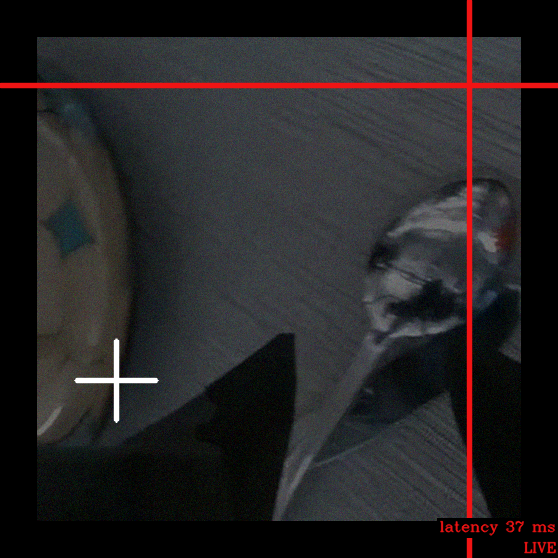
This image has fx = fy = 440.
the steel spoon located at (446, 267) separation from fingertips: 5 cm
